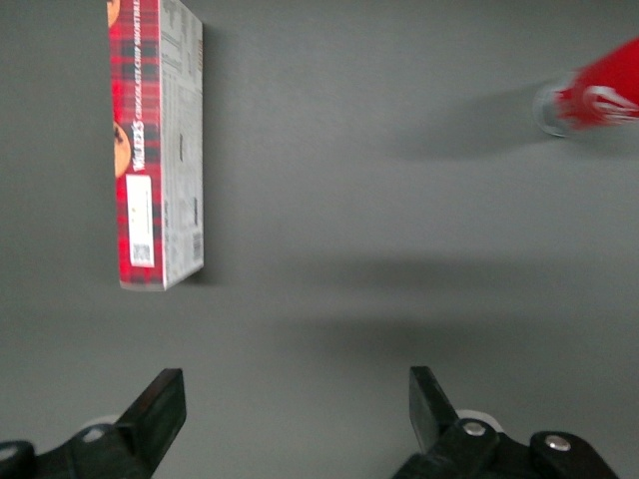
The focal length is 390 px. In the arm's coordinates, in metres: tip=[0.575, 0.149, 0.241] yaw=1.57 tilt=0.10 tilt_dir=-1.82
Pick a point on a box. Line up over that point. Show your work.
Box: pixel (158, 145)
Spot straight below the gripper: (331, 262)
Offset right in the image ≈ -0.132 m
Offset up in the image ≈ 0.112 m
Image right, in the arm's axes = (cos(yaw), sin(yaw)) = (cos(1.57), sin(1.57)) = (0.001, 1.000)
Image up, in the arm's axes = (-sin(yaw), cos(yaw)) = (-1.000, 0.001)
Move = offset right · image right + offset up · image up = -0.132 · (0.001, 1.000) + 0.112 · (-1.000, 0.001) = (-0.112, -0.132) m
Target = tip + move = (0.575, 0.149) + (-0.112, -0.132) = (0.463, 0.017) m
Distance to move = √((-0.112)² + (-0.132)²) = 0.173 m
Lined up before moving (within 0.02 m)? 0.173 ≥ 0.02, so no
